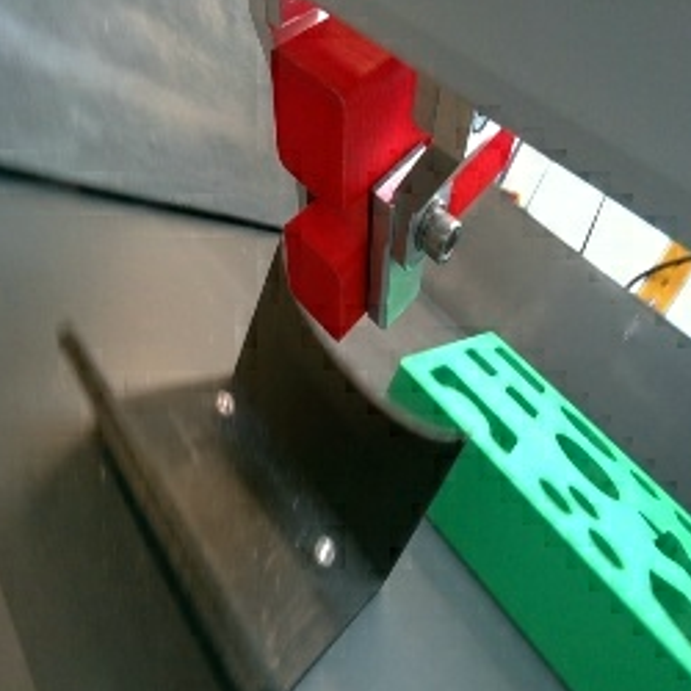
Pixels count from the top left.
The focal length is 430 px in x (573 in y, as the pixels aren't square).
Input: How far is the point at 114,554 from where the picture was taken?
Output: About 0.150 m
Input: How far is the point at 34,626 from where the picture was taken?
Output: About 0.124 m
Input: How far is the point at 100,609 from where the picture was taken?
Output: About 0.136 m
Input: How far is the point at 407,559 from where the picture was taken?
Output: About 0.230 m
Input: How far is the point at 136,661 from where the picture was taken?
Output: About 0.132 m
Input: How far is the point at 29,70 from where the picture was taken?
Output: About 0.283 m
